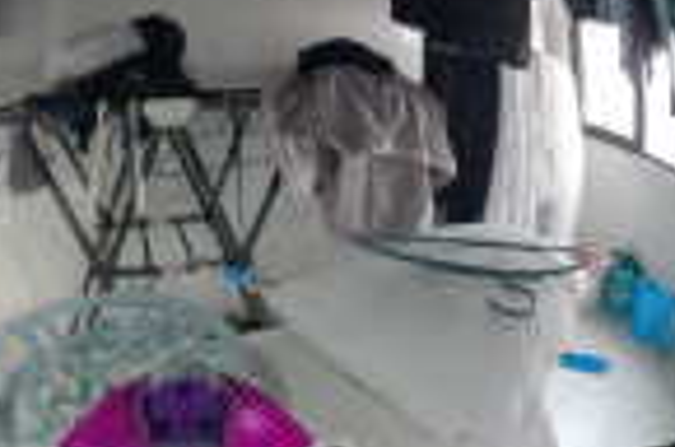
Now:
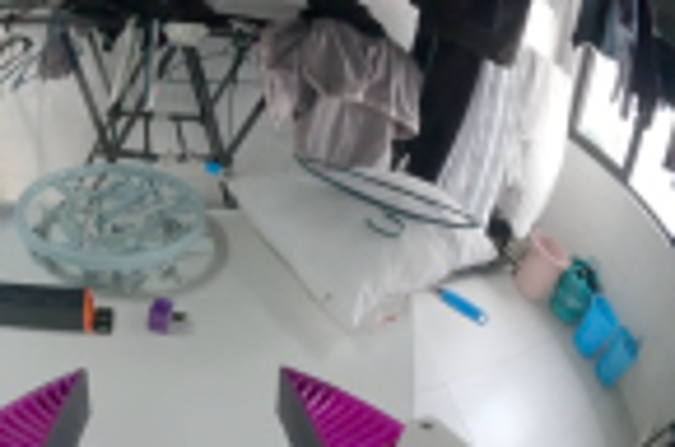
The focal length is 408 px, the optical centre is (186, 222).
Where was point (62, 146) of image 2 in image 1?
[54, 272]
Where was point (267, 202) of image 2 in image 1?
[335, 312]
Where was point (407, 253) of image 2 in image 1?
[545, 330]
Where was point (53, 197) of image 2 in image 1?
[16, 352]
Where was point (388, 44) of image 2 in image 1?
[401, 80]
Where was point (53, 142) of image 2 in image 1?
[44, 267]
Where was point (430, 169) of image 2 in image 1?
[474, 212]
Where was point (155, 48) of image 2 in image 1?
[138, 140]
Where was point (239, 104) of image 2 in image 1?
[249, 188]
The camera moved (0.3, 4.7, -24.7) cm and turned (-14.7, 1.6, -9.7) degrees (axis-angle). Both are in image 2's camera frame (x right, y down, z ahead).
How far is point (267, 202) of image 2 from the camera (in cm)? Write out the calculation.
Same point in image 1: (335, 312)
Lens distortion: too large to triangulate
Depth by eye ≈ 68.1 cm
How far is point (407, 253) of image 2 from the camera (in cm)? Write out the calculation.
Same point in image 1: (545, 330)
Lens distortion: too large to triangulate
Depth by eye ≈ 56.2 cm
